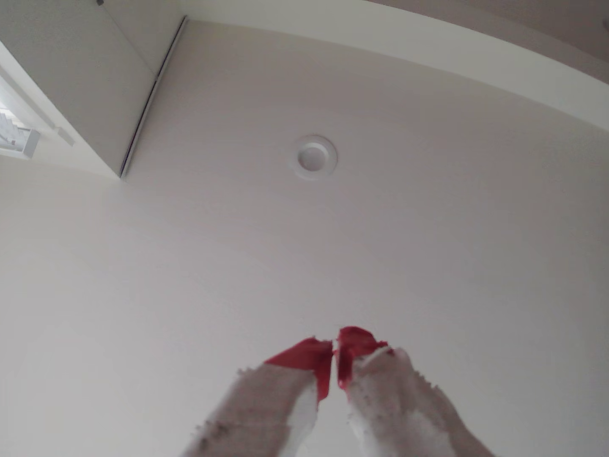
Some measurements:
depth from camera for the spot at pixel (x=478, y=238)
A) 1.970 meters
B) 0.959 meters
B
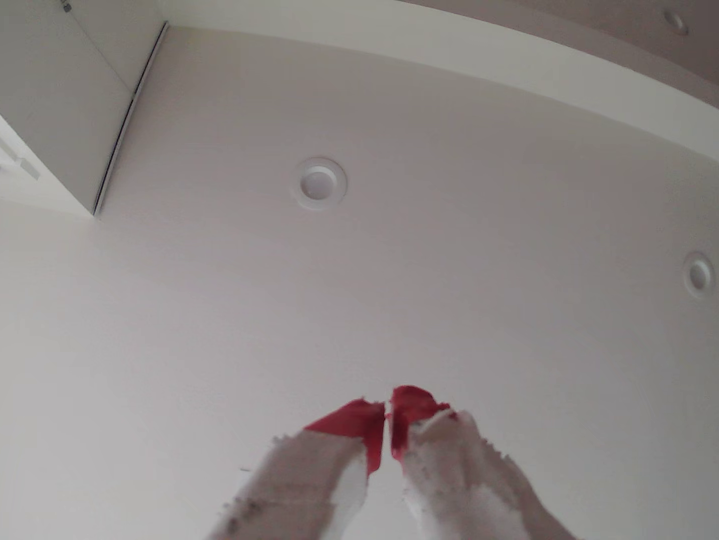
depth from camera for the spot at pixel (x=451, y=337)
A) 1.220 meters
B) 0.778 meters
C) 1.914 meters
B
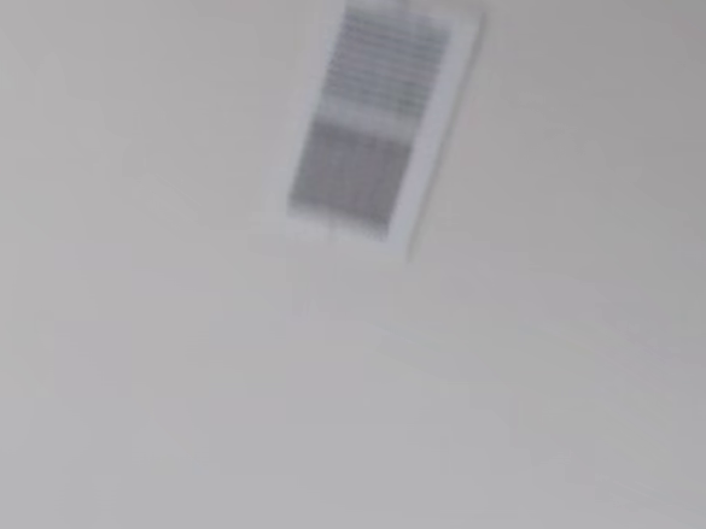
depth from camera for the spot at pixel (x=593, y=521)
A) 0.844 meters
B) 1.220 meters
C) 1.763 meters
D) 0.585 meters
B
